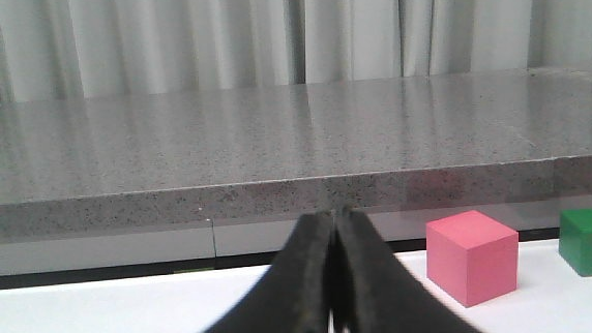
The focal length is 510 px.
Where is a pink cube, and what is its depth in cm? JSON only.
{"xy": [473, 258], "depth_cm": 44.8}
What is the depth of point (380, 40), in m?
1.14
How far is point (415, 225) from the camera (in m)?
0.55
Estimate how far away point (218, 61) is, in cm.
113.9
